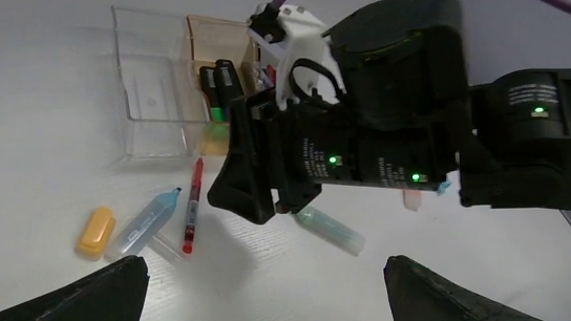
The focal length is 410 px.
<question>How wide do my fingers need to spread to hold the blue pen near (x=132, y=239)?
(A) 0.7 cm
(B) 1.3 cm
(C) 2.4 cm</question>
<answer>C</answer>
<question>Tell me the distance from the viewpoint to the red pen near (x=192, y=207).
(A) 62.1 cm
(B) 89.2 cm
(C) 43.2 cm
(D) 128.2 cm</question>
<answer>C</answer>
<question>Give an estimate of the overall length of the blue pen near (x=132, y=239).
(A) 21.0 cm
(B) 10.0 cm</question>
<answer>B</answer>
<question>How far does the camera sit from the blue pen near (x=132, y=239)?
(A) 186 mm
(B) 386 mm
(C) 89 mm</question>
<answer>B</answer>
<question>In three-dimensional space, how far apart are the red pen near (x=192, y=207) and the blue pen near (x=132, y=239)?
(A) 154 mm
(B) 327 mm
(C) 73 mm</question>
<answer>C</answer>
